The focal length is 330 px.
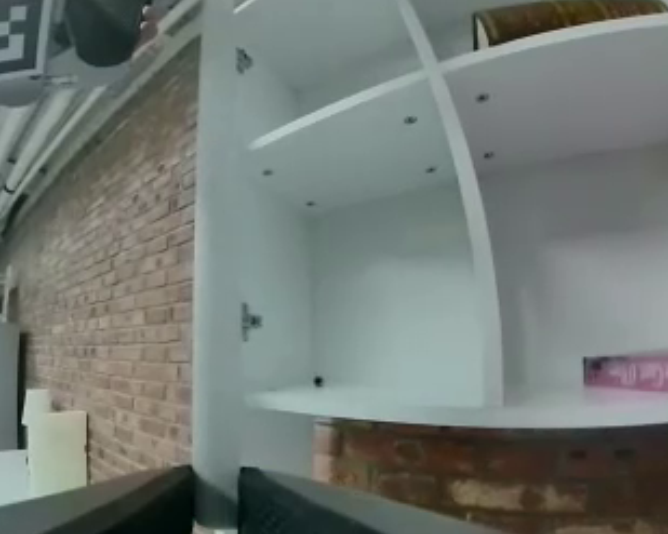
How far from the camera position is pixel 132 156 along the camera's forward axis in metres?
1.163

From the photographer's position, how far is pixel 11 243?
2123 millimetres

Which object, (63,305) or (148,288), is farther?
(63,305)

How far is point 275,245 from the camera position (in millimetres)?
498

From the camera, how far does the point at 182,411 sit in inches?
30.53

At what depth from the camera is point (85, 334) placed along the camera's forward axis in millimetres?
1100

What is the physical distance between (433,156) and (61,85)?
43.8cm

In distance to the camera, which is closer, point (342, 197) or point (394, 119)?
point (394, 119)

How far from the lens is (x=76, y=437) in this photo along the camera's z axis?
0.920 m

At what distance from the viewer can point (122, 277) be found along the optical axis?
1029mm

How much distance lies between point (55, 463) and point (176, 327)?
825mm

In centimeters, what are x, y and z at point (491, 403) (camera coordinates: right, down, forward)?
(12.3, 9.7, 24.0)

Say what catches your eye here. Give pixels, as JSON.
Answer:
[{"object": "white open-shelved cabinet", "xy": [615, 37]}]

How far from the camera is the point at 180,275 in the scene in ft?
2.894

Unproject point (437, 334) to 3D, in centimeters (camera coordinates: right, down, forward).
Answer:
(15.5, 9.4, 49.5)

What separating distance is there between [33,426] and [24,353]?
116.3cm

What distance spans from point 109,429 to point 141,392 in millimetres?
280

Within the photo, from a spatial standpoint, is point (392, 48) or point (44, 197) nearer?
point (392, 48)
